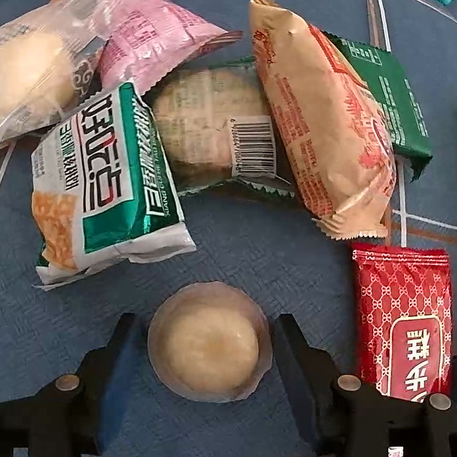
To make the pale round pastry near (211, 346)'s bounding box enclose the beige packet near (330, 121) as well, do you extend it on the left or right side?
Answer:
right
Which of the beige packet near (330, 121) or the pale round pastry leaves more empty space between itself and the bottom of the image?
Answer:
the beige packet
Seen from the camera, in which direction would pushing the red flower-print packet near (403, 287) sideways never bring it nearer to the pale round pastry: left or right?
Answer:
right
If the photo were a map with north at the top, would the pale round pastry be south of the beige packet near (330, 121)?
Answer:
yes
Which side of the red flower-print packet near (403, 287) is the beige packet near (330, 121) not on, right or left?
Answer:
right
